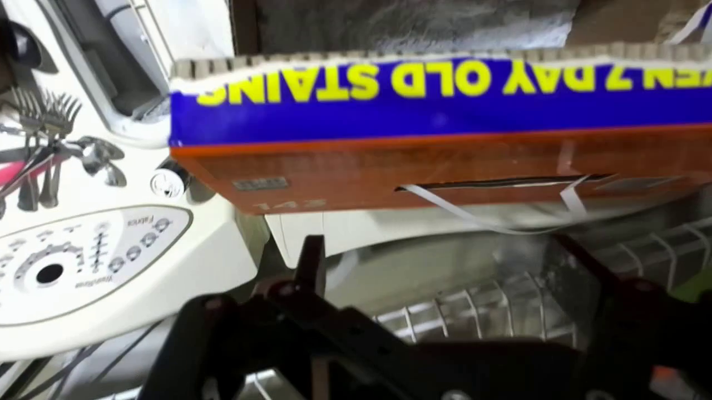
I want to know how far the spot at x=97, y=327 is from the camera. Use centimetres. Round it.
46 centimetres
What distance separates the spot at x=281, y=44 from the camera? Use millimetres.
492 millimetres
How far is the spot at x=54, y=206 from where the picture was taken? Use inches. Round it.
21 inches
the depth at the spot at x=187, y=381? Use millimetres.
83 millimetres
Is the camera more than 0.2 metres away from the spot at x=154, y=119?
yes
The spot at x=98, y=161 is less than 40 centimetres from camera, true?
no
